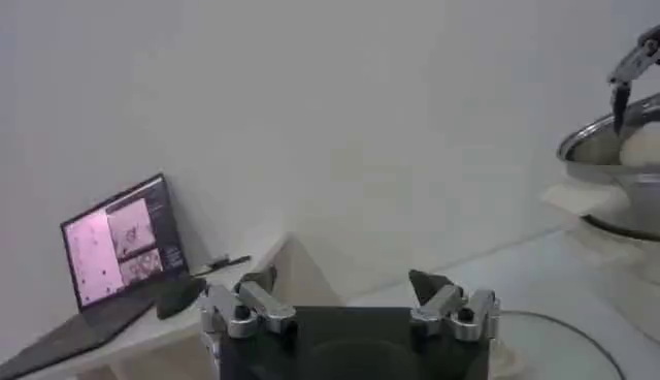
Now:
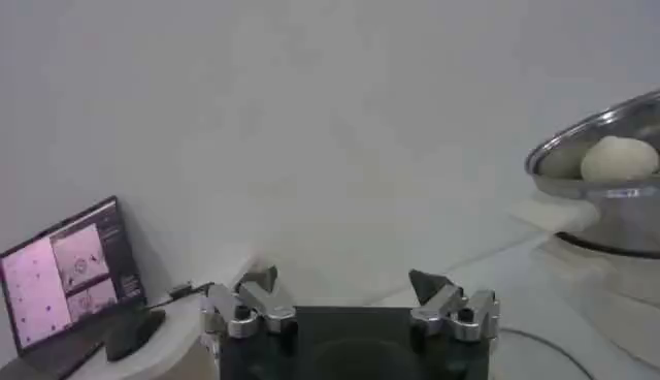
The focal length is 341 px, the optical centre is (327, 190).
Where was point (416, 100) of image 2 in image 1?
[450, 85]
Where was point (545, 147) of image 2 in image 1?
[580, 134]
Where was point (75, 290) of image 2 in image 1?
[127, 258]
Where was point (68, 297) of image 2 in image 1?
[120, 264]
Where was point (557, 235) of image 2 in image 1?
[586, 221]
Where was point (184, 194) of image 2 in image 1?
[223, 173]
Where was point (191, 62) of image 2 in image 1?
[232, 47]
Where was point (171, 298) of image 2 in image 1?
[211, 269]
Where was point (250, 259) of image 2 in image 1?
[280, 238]
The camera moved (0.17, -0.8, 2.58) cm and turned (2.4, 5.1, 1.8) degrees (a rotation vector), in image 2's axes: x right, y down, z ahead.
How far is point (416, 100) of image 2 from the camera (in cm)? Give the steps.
Match in image 1: (450, 85)
Lens distortion: small
Without the rotation = (450, 85) rotated by (-2.4, -5.1, -1.8) degrees = (412, 100)
Disparity in x = 412 − 416 = -4 px, too small to triangulate
Depth ≈ 64.9 cm
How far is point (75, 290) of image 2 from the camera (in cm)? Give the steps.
Match in image 1: (127, 258)
Lens distortion: small
Without the rotation = (127, 258) rotated by (-2.4, -5.1, -1.8) degrees = (84, 285)
Disparity in x = 84 − 75 = 9 px, too small to triangulate
Depth ≈ 78.7 cm
